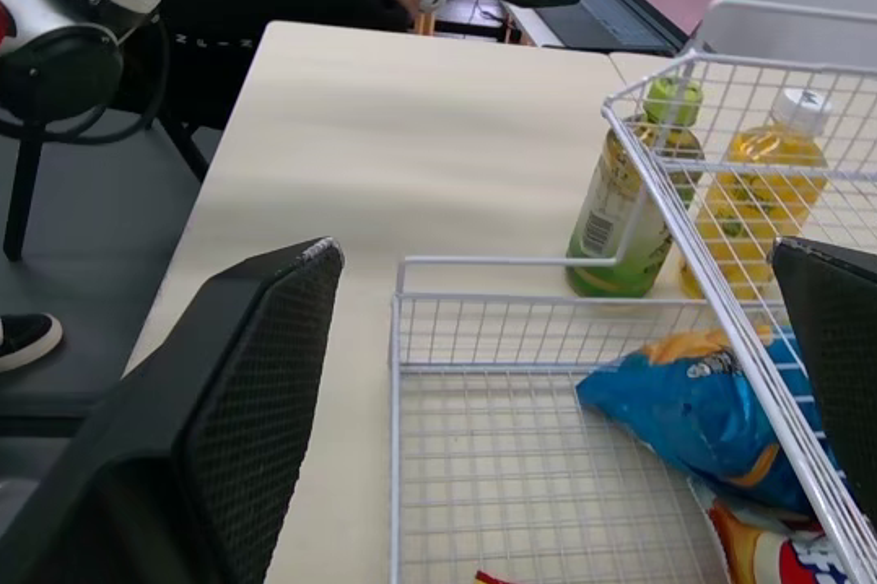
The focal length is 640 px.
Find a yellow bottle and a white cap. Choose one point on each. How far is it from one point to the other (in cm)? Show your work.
Yellow bottle: at (749, 210), depth ≈ 40.1 cm
White cap: at (804, 109), depth ≈ 37.5 cm
Difference in the image plane ≈ 6.4 cm
Depth difference = 40.1 - 37.5 = 2.6 cm
Total distance = sqrt(difference in the image plane^2 + depth difference^2) = sqrt(6.4^2 + 2.6^2) = 6.9 cm
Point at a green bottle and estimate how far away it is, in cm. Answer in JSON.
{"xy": [615, 186], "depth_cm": 40.0}
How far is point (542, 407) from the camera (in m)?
0.386
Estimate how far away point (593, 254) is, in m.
0.432
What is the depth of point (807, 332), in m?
0.094
